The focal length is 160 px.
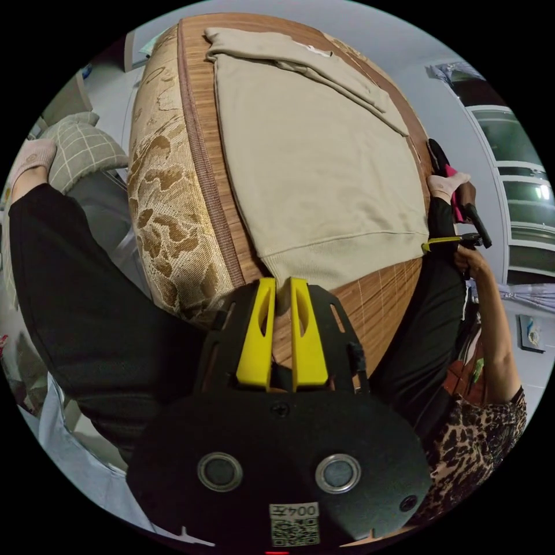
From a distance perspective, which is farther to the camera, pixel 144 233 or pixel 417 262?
pixel 417 262

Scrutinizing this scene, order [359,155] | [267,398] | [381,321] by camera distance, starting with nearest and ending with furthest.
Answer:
[267,398], [359,155], [381,321]

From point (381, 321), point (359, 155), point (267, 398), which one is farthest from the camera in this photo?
point (381, 321)

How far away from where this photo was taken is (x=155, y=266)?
161 mm

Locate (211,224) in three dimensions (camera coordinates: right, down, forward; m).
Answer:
(-0.070, -0.060, 0.154)

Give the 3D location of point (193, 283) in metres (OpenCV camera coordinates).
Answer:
(-0.093, 0.001, 0.161)

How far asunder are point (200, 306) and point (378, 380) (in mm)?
453

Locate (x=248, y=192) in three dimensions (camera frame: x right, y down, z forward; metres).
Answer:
(-0.034, -0.098, 0.161)

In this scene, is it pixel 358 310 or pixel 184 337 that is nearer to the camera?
pixel 184 337

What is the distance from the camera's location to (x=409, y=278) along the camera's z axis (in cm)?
37.4

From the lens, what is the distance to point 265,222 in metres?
0.170

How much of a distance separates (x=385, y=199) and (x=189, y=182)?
31.2 cm

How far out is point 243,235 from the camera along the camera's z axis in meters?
0.167

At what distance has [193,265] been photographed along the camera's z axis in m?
0.157

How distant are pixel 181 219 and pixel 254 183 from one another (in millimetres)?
90

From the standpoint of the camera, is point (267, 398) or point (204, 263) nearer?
point (267, 398)

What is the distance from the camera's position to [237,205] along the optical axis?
160mm

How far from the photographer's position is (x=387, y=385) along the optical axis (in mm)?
308

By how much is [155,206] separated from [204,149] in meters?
0.085

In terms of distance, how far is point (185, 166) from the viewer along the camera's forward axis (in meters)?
0.134

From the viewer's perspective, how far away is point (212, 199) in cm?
14.9

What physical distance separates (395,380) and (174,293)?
489mm

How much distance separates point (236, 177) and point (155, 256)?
130 mm
